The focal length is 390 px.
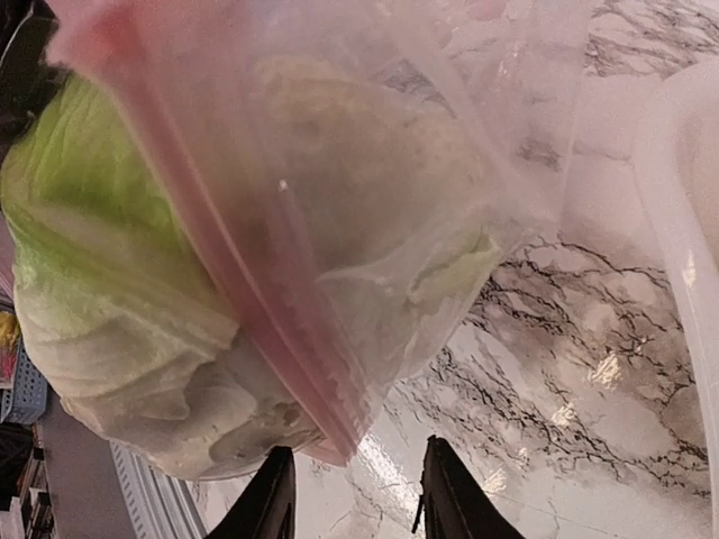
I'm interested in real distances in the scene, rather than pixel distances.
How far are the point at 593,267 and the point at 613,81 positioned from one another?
0.13 metres

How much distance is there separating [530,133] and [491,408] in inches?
6.60

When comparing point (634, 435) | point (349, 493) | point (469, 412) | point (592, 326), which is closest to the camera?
point (634, 435)

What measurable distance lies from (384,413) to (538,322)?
10.1 cm

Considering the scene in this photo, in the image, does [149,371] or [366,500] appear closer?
[149,371]

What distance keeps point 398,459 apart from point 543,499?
0.278 feet

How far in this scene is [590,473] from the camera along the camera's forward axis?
14.2 cm

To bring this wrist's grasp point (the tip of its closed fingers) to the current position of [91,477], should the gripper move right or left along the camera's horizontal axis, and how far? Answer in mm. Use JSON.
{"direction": "left", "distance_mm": 373}

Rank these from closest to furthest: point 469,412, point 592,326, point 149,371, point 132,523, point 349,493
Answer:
point 149,371, point 592,326, point 469,412, point 349,493, point 132,523

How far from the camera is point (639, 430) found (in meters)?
0.14

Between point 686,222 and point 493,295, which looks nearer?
point 686,222

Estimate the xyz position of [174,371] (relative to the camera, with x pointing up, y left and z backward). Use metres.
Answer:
(-0.021, 0.035, -0.070)

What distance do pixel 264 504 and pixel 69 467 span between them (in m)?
0.68

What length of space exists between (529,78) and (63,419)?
2.711 ft

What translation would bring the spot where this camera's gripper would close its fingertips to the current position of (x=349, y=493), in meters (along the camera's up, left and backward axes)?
(-0.087, 0.001, -0.116)

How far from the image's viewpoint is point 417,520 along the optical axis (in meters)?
0.07

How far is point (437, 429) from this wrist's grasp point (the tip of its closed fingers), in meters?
0.12

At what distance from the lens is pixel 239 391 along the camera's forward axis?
81 millimetres

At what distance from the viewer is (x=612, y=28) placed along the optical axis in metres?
0.20

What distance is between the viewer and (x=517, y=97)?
22.9cm

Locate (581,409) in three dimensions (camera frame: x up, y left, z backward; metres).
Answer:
(-0.069, -0.112, -0.156)

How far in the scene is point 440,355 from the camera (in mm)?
209

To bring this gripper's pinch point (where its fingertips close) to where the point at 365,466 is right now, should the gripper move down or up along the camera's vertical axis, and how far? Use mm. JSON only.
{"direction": "down", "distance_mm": 67}

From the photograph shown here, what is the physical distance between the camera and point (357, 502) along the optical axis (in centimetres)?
20.4

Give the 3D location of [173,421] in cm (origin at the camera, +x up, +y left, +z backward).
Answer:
(-3.6, 4.1, -7.8)

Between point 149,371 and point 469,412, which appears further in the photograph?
point 469,412

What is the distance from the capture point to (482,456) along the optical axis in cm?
17.6
